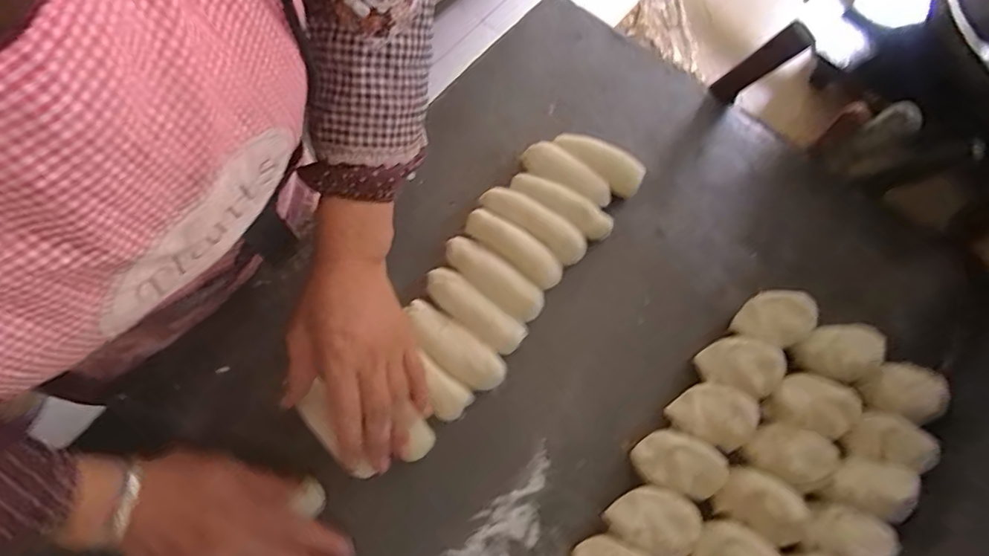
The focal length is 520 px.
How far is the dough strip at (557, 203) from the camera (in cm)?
53.7
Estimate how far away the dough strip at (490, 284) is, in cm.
50.7
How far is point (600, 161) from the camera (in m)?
0.550
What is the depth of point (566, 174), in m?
0.543
